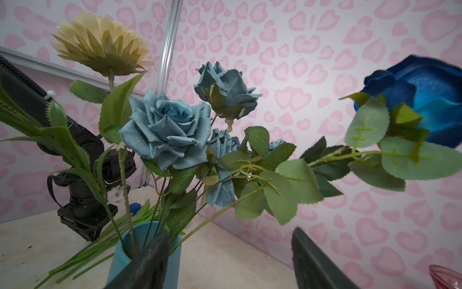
Which edge of the image, left or right, is the gripper closer to than the blue vase is?
Answer:
Right.
Suppose someone pokes the blue vase so it slides right in the picture; does it go away from the centre or toward the centre of the frame?
Answer:
Toward the centre.
Suppose someone nudged the cream sunflower farther from the gripper. In the camera's view, would it shift right or left?
Answer:
Left.
Which way must the camera pan, right or left, for the cream sunflower to leave the frame without ever passing the middle?
Answer:
Right.
